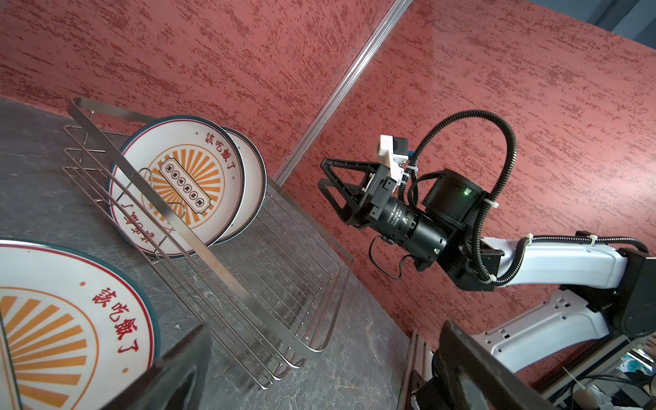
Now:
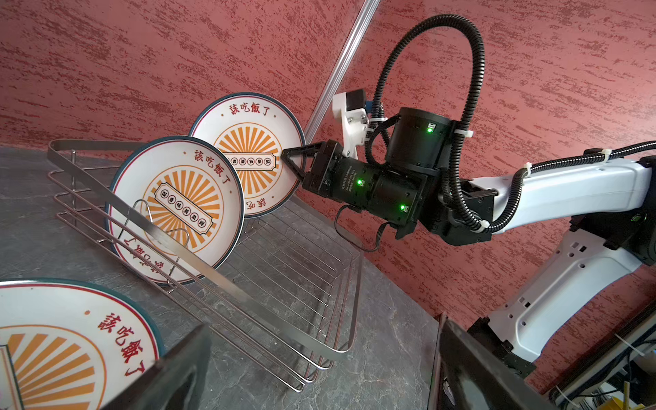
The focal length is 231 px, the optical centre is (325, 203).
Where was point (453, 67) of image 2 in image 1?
[452, 102]
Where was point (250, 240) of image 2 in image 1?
[243, 233]
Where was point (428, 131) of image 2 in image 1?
moved
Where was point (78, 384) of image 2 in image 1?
[69, 355]
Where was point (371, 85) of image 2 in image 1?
[375, 105]
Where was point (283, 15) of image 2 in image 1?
[302, 22]
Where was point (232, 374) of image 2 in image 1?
[218, 364]
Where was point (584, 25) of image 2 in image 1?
[566, 89]
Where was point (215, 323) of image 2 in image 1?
[203, 312]
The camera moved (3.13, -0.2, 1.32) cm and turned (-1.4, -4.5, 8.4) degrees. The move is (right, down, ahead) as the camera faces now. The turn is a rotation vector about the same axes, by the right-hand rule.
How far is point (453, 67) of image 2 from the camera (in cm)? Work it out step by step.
Same point in image 1: (452, 102)
Lens distortion: small, but non-square pixels can throw off triangulation
Estimated depth: about 70.0 cm
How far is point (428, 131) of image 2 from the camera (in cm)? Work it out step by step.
Same point in image 1: it moved, so can't triangulate
Estimated depth: about 23.8 cm
